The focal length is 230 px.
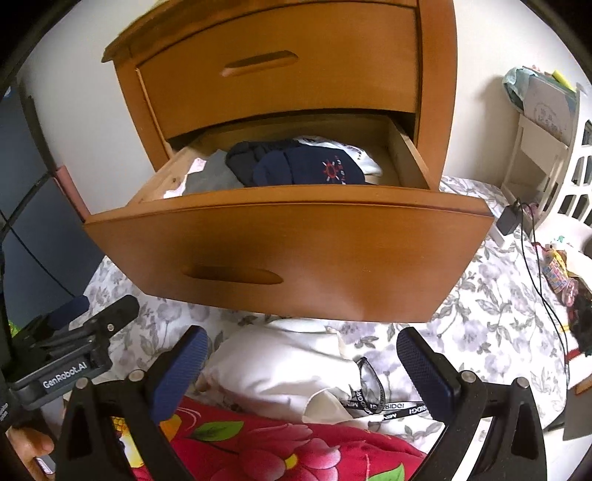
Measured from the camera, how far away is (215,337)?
0.361 meters

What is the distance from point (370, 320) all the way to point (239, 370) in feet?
0.466

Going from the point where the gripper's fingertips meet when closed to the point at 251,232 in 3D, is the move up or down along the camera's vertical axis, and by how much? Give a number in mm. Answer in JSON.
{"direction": "up", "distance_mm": 53}

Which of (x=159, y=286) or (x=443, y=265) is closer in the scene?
(x=443, y=265)

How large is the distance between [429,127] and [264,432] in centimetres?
35.0

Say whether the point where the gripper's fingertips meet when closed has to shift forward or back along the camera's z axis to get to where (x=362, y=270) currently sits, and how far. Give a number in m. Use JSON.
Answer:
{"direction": "forward", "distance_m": 0.024}

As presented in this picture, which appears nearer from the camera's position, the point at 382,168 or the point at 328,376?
the point at 328,376

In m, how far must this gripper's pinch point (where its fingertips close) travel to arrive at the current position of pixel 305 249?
0.045

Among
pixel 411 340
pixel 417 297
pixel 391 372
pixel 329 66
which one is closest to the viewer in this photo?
pixel 411 340

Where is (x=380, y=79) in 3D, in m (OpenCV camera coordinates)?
(0.093, -0.207, 0.190)

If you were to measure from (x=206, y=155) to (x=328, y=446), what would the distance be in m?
0.463

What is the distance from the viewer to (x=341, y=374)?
24.2cm

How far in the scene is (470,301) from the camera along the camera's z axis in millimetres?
321

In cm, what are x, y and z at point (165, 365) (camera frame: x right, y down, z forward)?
(-5.3, 4.2, 7.1)

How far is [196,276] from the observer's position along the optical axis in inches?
7.94

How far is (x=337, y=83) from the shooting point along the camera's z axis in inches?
8.11

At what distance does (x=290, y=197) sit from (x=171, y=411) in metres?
0.117

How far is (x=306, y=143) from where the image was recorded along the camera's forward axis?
321 mm

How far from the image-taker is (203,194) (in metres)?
0.137

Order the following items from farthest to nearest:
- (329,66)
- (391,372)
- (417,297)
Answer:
1. (391,372)
2. (329,66)
3. (417,297)

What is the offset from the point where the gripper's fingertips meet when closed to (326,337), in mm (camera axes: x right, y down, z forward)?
(34, 72, 168)

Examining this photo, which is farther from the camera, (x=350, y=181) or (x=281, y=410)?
(x=350, y=181)

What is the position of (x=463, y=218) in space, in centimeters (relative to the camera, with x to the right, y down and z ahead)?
(9.1, -2.2, 10.2)

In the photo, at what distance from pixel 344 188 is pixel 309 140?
26.5cm

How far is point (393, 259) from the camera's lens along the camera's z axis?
0.139 meters

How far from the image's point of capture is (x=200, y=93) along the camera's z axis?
22.8 centimetres

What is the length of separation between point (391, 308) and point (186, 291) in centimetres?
21.5
